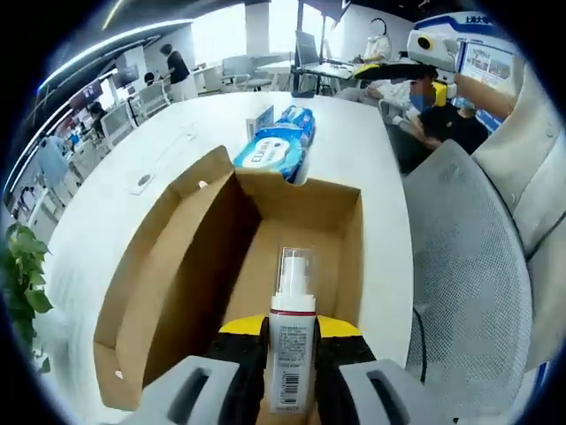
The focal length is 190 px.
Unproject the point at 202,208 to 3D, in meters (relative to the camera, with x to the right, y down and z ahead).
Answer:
(-0.098, -0.026, 0.187)

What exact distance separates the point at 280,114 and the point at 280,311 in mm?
590

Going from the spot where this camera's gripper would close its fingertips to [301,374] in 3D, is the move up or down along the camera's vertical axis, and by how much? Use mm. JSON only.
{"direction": "down", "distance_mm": 35}

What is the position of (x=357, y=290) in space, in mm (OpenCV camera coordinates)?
(53, 47, 138)

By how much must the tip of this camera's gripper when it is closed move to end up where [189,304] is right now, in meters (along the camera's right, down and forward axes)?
(-0.101, 0.022, 0.034)

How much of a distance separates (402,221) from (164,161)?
1.866 feet

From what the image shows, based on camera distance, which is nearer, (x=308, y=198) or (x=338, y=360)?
(x=338, y=360)

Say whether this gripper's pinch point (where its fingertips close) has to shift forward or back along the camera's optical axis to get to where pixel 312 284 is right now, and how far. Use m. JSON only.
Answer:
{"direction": "forward", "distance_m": 0.102}

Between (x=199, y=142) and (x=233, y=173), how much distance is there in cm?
33.3

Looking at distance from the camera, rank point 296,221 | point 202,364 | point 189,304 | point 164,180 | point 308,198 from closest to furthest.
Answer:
point 202,364 < point 189,304 < point 308,198 < point 296,221 < point 164,180

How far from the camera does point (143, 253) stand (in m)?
0.222

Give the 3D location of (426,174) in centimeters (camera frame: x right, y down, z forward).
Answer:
(26.8, -11.4, 28.9)

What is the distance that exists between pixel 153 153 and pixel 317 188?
21.33 inches

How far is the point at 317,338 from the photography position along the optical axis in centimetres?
9.3

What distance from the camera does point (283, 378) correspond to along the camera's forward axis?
0.289 ft

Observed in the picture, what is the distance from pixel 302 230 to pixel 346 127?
1.309 ft

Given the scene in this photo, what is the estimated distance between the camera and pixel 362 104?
63.6 centimetres

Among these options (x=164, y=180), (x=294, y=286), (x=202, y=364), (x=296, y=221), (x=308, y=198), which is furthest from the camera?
(x=164, y=180)

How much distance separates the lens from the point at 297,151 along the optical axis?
316mm

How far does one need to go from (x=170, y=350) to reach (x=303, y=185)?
226mm

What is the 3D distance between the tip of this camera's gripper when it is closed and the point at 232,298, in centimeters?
11.9

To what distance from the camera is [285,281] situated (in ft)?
0.361

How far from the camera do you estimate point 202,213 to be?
0.588ft

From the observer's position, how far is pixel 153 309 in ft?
0.416

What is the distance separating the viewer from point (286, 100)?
23.99 inches

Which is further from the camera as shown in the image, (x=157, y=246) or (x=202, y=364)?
(x=157, y=246)
